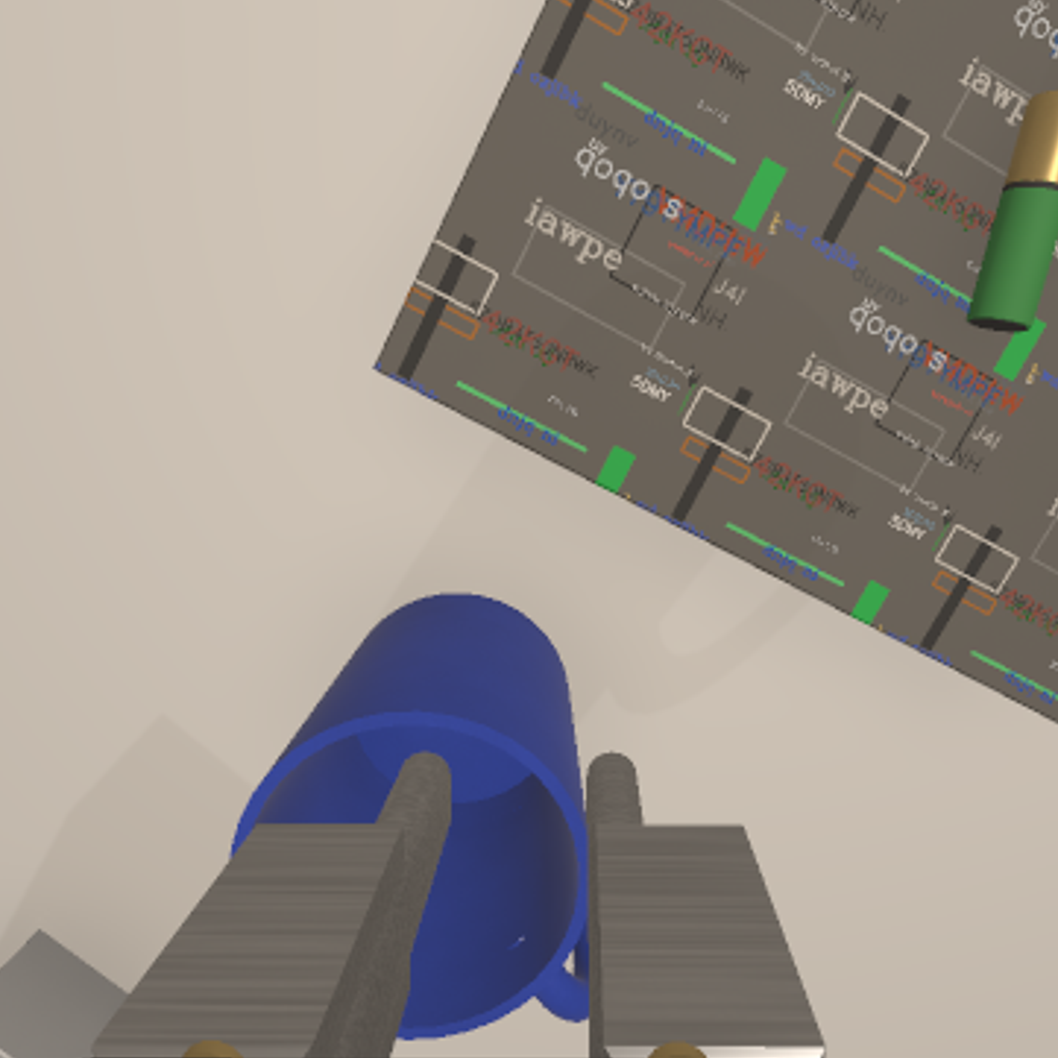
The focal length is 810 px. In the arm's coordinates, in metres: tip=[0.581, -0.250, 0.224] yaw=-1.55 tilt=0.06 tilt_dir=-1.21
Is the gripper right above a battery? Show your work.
Battery: pixel (1033, 209)
Spot straight below the gripper: (525, 591)
Gap right in the image ~ 0.114 m
Gap up in the image ~ 0.106 m
Image right, in the arm's axes = (cos(yaw), sin(yaw)) = (cos(-1.55), sin(-1.55)) = (0.021, -1.000)
Image up, in the arm's axes = (-sin(yaw), cos(yaw)) = (1.000, 0.021)
Move = gap right * image right + gap up * image up = 0.114 * (0.021, -1.000) + 0.106 * (1.000, 0.021) = (0.108, -0.112) m
Goal = tip + move = (0.581, -0.250) + (0.108, -0.112) = (0.689, -0.362) m
Length of the move = sqrt(0.108**2 + (-0.112)**2) = 0.156 m
Lined up (within 0.02 m)? 0.156 >= 0.02, so no
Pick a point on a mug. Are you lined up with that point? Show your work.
Mug: pixel (499, 810)
Spot straight below the gripper: (525, 591)
Gap right in the image ~ -0.009 m
Gap up in the image ~ -0.071 m
Image right, in the arm's axes = (cos(yaw), sin(yaw)) = (cos(-1.55), sin(-1.55)) = (0.021, -1.000)
Image up, in the arm's axes = (-sin(yaw), cos(yaw)) = (1.000, 0.021)
Move = gap right * image right + gap up * image up = -0.009 * (0.021, -1.000) + (-0.071) * (1.000, 0.021) = (-0.071, 0.008) m
Goal = tip + move = (0.581, -0.250) + (-0.071, 0.008) = (0.510, -0.242) m
Length of the move = sqrt((-0.071)**2 + 0.008**2) = 0.071 m
Lined up (within 0.02 m)? 0.071 >= 0.02, so no
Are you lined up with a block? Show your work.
Block: pixel (7, 1041)
Spot straight below the gripper: (525, 591)
Gap right in the image ~ -0.160 m
Gap up in the image ~ -0.131 m
Image right, in the arm's axes = (cos(yaw), sin(yaw)) = (cos(-1.55), sin(-1.55)) = (0.021, -1.000)
Image up, in the arm's axes = (-sin(yaw), cos(yaw)) = (1.000, 0.021)
Move = gap right * image right + gap up * image up = -0.160 * (0.021, -1.000) + (-0.131) * (1.000, 0.021) = (-0.134, 0.157) m
Goal = tip + move = (0.581, -0.250) + (-0.134, 0.157) = (0.447, -0.093) m
Length of the move = sqrt((-0.134)**2 + 0.157**2) = 0.206 m
Lined up (within 0.02 m)? 0.206 >= 0.02, so no
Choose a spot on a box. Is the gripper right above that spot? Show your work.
Box: pixel (816, 285)
Spot straight below the gripper: (525, 591)
Gap right in the image ~ 0.071 m
Gap up in the image ~ 0.091 m
Image right, in the arm's axes = (cos(yaw), sin(yaw)) = (cos(-1.55), sin(-1.55)) = (0.021, -1.000)
Image up, in the arm's axes = (-sin(yaw), cos(yaw)) = (1.000, 0.021)
Move = gap right * image right + gap up * image up = 0.071 * (0.021, -1.000) + 0.091 * (1.000, 0.021) = (0.092, -0.069) m
Goal = tip + move = (0.581, -0.250) + (0.092, -0.069) = (0.673, -0.319) m
Length of the move = sqrt(0.092**2 + (-0.069)**2) = 0.115 m
Lined up (within 0.02 m)? 0.115 >= 0.02, so no
